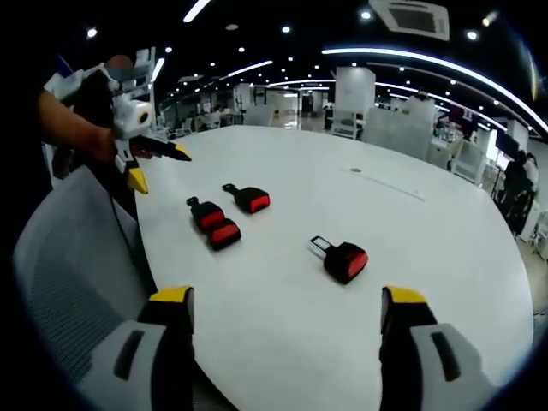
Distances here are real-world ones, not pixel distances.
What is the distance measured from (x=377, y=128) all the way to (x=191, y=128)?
5211mm

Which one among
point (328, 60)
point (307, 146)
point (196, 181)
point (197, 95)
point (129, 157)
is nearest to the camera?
point (129, 157)

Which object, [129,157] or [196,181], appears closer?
[129,157]

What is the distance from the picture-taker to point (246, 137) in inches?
42.22

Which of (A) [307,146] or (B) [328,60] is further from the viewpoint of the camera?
(B) [328,60]

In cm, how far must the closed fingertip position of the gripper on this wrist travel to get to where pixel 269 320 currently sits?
8.0

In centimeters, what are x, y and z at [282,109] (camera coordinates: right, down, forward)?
(8.5, -355.3, 572.8)

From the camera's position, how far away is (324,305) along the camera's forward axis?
18.9cm

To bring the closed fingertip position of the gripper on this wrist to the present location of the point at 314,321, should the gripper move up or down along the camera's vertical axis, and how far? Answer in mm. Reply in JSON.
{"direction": "down", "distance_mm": 63}

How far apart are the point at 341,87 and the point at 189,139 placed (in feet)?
15.558

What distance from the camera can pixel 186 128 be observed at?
4347mm

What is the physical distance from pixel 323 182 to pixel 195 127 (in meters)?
5.505

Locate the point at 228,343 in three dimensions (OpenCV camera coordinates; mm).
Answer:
(-54, 142, 146)

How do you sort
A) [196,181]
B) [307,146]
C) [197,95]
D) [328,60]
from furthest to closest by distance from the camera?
[197,95]
[328,60]
[307,146]
[196,181]

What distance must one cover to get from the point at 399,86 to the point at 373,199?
21.168 feet

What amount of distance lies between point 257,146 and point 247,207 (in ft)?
1.920

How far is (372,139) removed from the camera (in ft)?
3.302

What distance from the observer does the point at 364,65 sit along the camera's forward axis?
3.365 metres

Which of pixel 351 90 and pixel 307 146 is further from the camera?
pixel 351 90

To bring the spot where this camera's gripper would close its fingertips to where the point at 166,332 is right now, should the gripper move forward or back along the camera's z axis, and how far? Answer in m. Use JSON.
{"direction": "back", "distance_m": 0.072}

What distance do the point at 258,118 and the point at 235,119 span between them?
409.4 centimetres

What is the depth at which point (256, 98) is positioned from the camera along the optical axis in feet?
18.107

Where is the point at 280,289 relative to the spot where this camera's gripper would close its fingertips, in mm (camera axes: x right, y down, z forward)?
(-3, 38, 84)

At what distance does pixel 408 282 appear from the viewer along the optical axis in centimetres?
20.1

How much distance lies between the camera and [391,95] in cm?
459.5

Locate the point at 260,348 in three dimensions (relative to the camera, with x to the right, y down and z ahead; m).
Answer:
(-0.019, 0.142, 0.144)

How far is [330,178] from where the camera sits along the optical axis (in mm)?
506
